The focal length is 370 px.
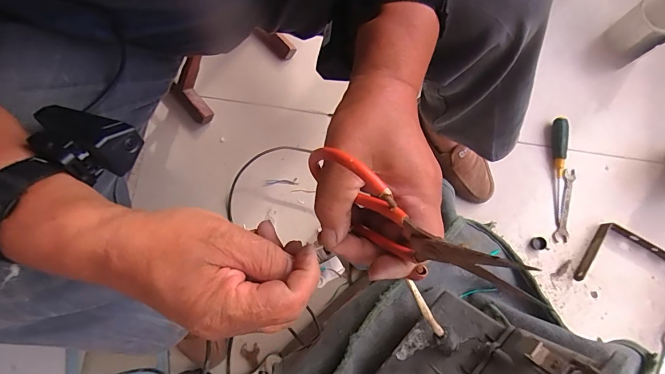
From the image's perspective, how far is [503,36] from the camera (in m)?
0.353

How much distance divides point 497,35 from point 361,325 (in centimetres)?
33.7

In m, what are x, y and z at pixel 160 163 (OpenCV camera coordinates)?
(-0.367, -0.049, 0.794)

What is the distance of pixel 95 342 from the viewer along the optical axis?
16.47 inches

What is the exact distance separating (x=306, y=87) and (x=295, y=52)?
8.0cm

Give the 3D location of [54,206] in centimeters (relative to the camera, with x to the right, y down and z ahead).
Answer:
(-16.2, 1.1, 21.7)

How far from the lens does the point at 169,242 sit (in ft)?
0.698

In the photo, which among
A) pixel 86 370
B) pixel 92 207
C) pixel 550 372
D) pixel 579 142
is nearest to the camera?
pixel 92 207

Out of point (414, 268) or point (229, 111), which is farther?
point (229, 111)

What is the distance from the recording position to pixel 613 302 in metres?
0.737

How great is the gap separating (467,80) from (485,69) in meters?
0.035

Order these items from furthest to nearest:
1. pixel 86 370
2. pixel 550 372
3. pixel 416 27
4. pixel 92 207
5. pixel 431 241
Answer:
1. pixel 86 370
2. pixel 550 372
3. pixel 416 27
4. pixel 92 207
5. pixel 431 241

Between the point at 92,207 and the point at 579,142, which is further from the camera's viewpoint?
the point at 579,142

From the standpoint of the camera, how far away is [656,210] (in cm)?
78.6

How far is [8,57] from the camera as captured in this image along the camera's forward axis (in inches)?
12.28

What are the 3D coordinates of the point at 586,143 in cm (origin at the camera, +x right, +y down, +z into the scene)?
(54.4, -9.4, 79.8)

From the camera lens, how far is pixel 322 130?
82.9 cm

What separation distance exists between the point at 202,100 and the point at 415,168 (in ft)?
2.278

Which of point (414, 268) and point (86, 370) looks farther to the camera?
point (86, 370)

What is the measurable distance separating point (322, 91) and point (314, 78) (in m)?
0.038

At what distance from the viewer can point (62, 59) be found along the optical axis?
0.337m

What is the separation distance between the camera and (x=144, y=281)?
210 millimetres

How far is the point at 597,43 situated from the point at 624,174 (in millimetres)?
361
